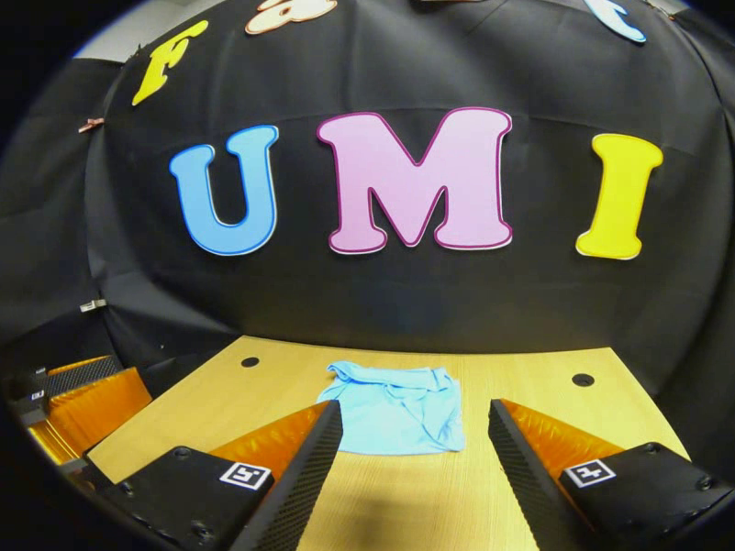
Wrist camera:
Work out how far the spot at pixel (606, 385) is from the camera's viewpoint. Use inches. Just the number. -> 16.8
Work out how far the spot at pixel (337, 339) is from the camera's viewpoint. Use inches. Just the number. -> 29.6
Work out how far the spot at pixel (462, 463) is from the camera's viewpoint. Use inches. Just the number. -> 13.9
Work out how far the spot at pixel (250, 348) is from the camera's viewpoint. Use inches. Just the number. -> 31.9
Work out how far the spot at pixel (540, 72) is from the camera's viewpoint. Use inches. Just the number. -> 13.5
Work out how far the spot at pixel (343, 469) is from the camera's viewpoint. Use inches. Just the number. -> 14.7
